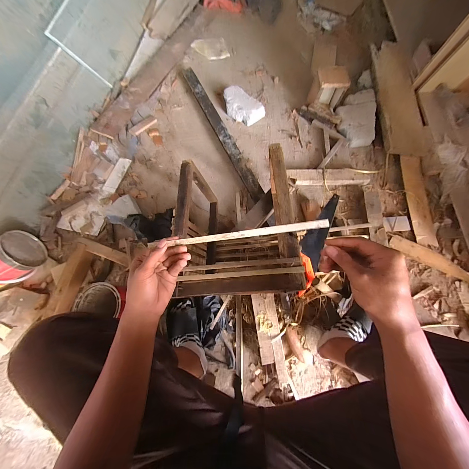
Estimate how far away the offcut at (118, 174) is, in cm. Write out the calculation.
Endpoints: (126, 158), (106, 194)
Actual span ≈ 18.6 cm
Span in the image = √((126 − 106)² + (194 − 158)²) = 41 px
Focal length ≈ 200 px
Depth = focal length × actual span / span in the image = 200 × 18.6 / 41 = 90.7 cm
